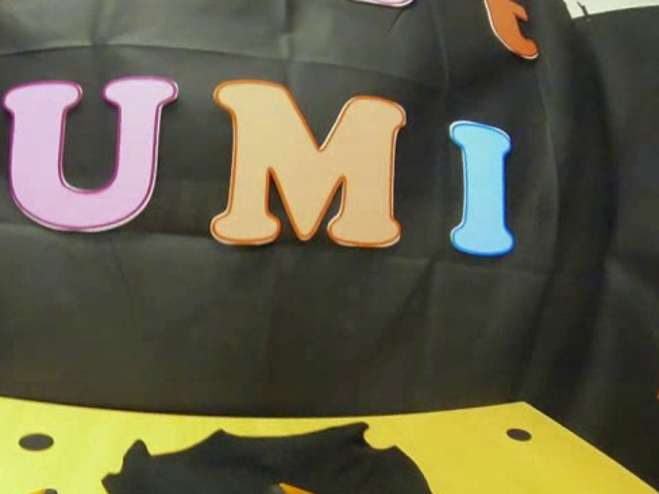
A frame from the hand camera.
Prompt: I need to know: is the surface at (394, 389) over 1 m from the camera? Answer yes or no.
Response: No.

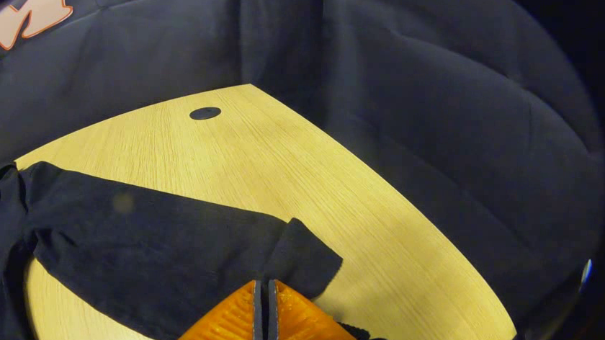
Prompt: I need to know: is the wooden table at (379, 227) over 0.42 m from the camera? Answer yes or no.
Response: No.

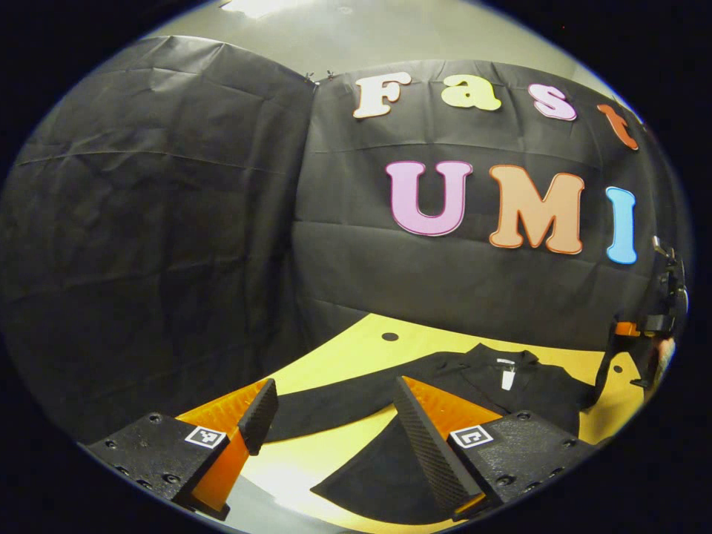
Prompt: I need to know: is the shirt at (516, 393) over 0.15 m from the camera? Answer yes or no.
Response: Yes.

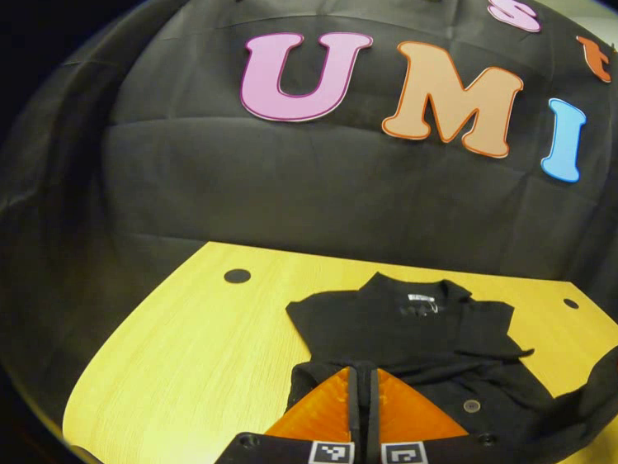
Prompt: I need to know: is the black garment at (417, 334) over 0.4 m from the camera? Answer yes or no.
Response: No.

